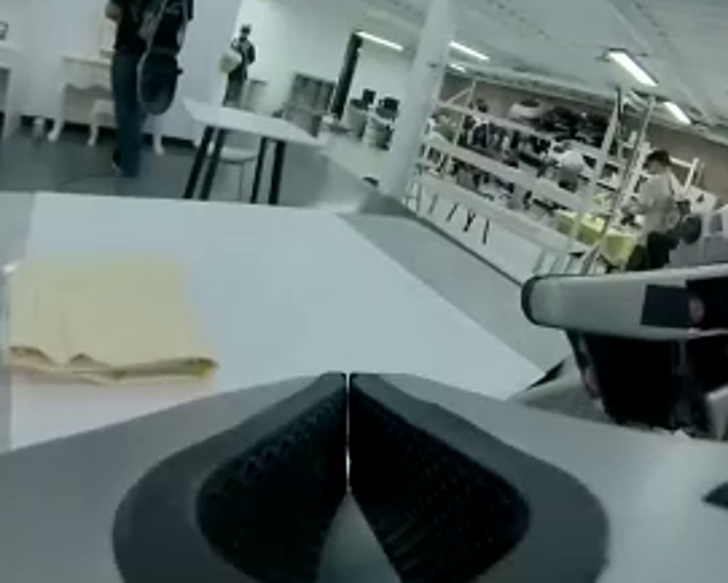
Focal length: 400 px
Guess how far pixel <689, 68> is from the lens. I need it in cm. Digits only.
369.5
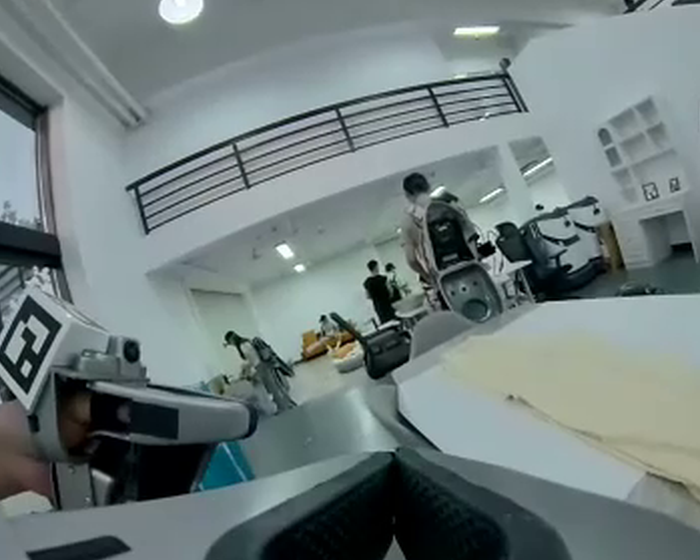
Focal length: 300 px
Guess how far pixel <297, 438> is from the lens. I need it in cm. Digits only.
296.3
